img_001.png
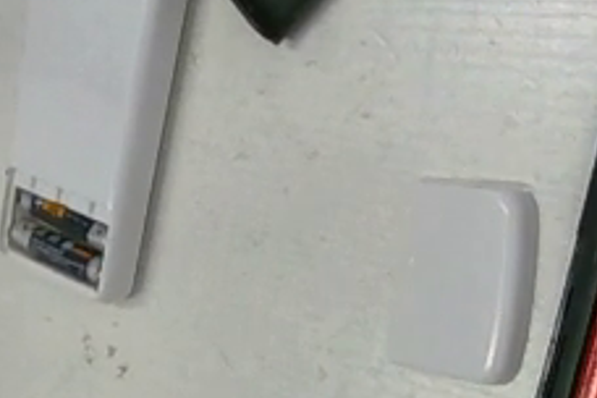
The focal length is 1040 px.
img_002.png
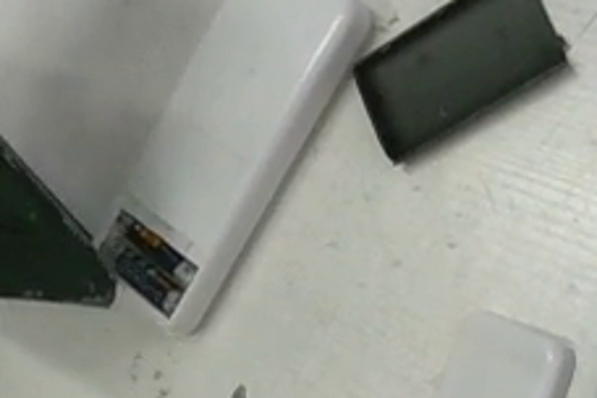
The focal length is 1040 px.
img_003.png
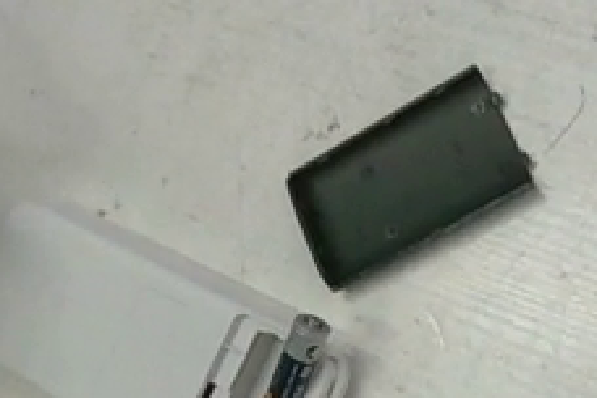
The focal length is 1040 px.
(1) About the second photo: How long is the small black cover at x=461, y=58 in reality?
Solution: 63 mm.
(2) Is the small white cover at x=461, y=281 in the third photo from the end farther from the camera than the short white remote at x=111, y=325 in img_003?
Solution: No.
